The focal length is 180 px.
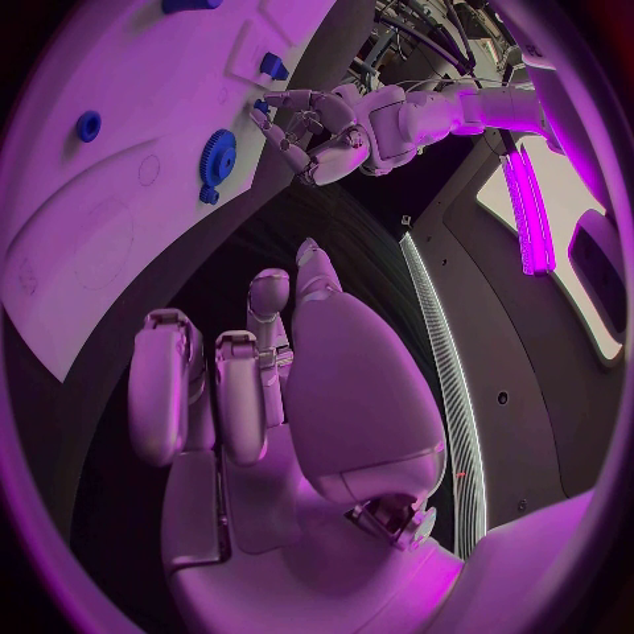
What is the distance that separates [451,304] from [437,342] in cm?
40.5

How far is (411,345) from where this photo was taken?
138.4 cm

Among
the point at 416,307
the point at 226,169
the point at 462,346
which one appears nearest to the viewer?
the point at 226,169

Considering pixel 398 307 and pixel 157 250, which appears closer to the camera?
pixel 157 250

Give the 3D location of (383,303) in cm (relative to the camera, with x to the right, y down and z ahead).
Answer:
(59.2, -8.6, 139.9)

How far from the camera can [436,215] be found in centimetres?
221.3

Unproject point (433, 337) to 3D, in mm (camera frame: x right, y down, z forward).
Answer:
(1364, 191, 1714)

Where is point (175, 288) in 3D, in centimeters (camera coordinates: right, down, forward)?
(-23.2, -3.7, 24.7)

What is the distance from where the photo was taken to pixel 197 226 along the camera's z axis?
235 mm

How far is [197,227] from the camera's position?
0.780 feet

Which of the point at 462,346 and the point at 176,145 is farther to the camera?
the point at 462,346

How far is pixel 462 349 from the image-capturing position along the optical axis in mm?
1374

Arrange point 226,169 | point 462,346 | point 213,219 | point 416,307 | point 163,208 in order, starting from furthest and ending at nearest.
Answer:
point 416,307
point 462,346
point 213,219
point 226,169
point 163,208

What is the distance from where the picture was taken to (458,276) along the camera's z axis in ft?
5.429

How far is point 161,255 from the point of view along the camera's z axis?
18.1 cm

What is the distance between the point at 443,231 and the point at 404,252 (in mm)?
748

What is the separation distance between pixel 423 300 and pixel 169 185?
2.503 metres

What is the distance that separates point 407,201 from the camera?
2.403 metres

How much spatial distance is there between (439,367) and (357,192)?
2.168 m

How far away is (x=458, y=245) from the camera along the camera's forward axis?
5.715 feet

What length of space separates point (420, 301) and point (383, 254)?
728 millimetres

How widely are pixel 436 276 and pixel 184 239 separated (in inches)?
100.04

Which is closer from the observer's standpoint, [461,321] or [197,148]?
[197,148]
